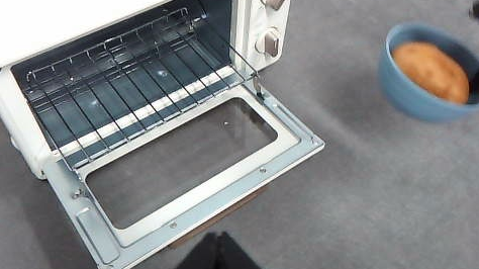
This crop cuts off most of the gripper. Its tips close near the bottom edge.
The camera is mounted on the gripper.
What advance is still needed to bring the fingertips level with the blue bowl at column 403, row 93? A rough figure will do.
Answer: 15 in
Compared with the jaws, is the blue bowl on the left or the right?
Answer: right
